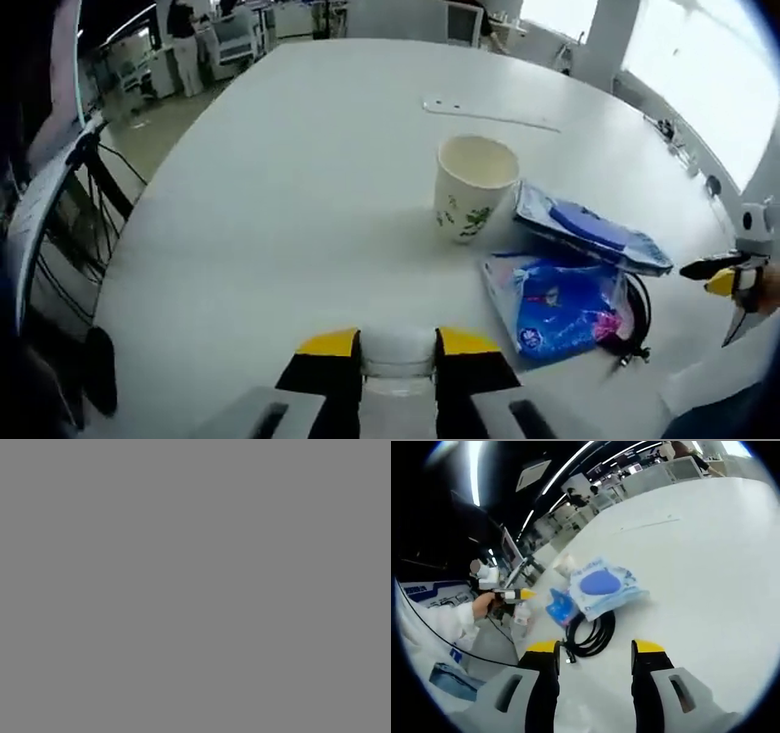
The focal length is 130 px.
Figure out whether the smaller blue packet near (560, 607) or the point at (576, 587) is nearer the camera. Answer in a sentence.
It looks like the point at (576, 587) is nearer.
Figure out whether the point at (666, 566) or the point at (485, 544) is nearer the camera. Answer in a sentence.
It looks like the point at (666, 566) is nearer.
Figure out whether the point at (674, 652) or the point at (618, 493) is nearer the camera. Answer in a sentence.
It looks like the point at (674, 652) is nearer.
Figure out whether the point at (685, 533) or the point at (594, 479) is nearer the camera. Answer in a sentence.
It looks like the point at (685, 533) is nearer.
